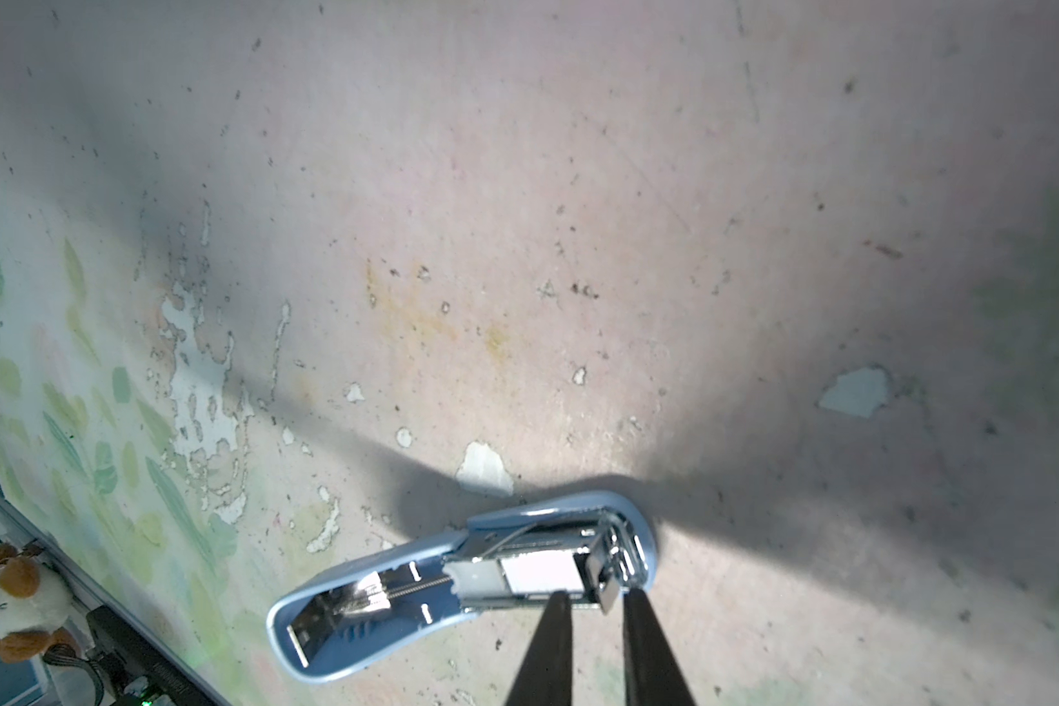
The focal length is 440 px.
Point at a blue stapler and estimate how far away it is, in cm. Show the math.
Position in the image: (574, 543)
Edges: (267, 632), (653, 536)
Span in pixels = √((653 − 267)² + (632 − 536)²) = 398 px
Real span ≈ 10.3 cm
Distance = focal length × real span ÷ span in pixels = 440 × 10.3 ÷ 398 = 11.4 cm
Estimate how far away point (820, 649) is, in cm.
10.3
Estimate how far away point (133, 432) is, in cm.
23.0
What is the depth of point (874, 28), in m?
0.071
